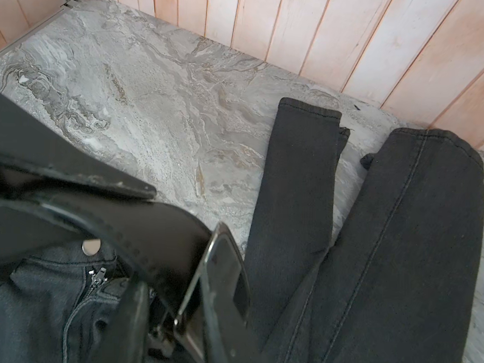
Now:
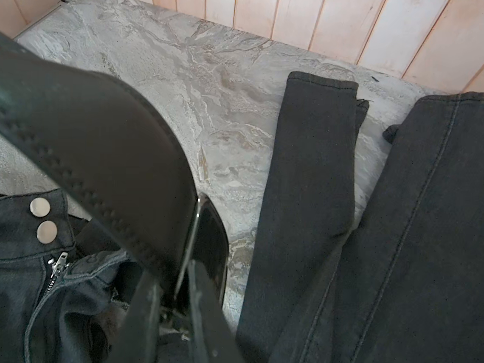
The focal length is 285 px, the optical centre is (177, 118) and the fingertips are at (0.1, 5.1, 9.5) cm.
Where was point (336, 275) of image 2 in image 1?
[313, 288]
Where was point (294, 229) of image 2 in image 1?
[279, 245]
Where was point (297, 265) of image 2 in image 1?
[281, 278]
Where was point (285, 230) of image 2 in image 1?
[271, 246]
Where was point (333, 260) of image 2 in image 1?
[312, 275]
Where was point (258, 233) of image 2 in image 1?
[247, 247]
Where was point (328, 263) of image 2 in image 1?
[308, 278]
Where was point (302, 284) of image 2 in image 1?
[284, 295]
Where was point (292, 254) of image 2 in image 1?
[277, 268]
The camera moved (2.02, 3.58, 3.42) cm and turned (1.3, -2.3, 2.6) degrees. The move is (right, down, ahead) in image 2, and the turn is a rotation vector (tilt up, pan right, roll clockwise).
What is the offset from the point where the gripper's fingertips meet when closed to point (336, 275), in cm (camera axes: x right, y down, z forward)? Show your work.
Match in image 1: (313, 288)
Lens distortion: small, but non-square pixels can throw off triangulation
Depth by eye ≈ 28.2 cm
Right of the camera ≈ 15.8 cm
Down from the camera ≈ 14.5 cm
Offset = (right, down, depth) − fingertips = (15.8, 14.5, 28.2) − (0.1, 5.1, 9.5) = (15.7, 9.4, 18.7) cm
Would the fingertips close on that exact spot? no
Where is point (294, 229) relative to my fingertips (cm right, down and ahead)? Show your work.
Match in image 1: (279, 245)
Lens distortion: small, but non-square pixels can throw off triangulation
Depth by eye ≈ 31.6 cm
Right of the camera ≈ 13.0 cm
Down from the camera ≈ 11.4 cm
Offset = (right, down, depth) − fingertips = (13.0, 11.4, 31.6) − (0.1, 5.1, 9.5) = (12.9, 6.3, 22.1) cm
Would the fingertips close on that exact spot? no
